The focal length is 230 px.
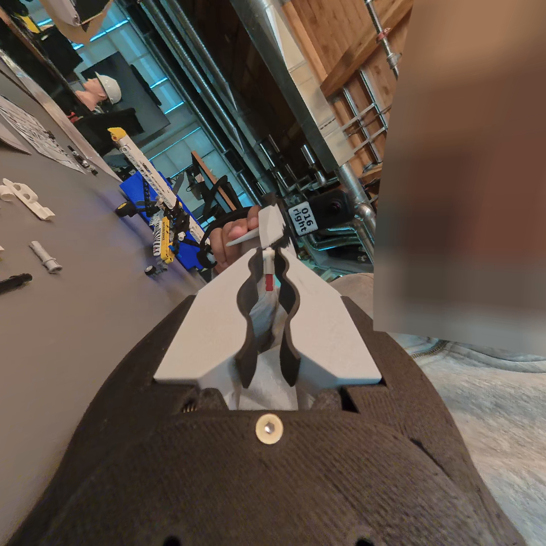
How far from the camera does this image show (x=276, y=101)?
374.0 centimetres

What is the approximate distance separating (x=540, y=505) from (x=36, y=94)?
3.010 ft

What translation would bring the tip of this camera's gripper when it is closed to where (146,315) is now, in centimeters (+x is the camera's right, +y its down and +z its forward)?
(-12.7, 5.7, 7.6)

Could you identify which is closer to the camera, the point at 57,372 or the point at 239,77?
the point at 57,372

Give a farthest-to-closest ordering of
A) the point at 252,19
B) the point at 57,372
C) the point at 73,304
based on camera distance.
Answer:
1. the point at 252,19
2. the point at 73,304
3. the point at 57,372

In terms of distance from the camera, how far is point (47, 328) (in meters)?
0.119

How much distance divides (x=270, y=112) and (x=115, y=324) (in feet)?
16.036

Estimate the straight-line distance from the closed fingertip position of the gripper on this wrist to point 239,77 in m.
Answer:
5.408

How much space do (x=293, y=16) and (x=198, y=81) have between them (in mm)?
2631

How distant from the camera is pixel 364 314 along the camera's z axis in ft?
0.281

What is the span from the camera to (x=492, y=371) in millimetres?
206

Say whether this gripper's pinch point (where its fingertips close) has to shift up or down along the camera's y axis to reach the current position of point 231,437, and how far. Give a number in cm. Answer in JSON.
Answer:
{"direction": "down", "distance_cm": 4.9}

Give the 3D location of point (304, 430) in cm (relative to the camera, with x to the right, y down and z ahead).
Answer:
(0.7, 3.4, 5.0)

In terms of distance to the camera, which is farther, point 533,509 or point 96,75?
point 96,75

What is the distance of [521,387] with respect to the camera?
184mm

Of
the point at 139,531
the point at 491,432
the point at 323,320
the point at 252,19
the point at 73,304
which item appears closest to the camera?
the point at 139,531

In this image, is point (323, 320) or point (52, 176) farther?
point (52, 176)

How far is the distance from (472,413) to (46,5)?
64.8 centimetres

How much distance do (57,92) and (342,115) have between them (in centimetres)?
306.0

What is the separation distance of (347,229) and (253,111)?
3.161m

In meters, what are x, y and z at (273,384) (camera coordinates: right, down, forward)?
(0.001, 0.142, 0.292)

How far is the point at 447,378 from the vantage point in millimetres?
216

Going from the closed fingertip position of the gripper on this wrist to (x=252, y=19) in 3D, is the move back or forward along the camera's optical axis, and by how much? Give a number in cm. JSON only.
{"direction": "forward", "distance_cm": 222.8}

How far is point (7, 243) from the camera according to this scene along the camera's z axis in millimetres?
136

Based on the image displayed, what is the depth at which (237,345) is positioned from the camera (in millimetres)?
73

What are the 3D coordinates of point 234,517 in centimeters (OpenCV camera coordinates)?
(-0.7, 4.2, 3.9)

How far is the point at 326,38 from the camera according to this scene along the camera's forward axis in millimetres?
2749
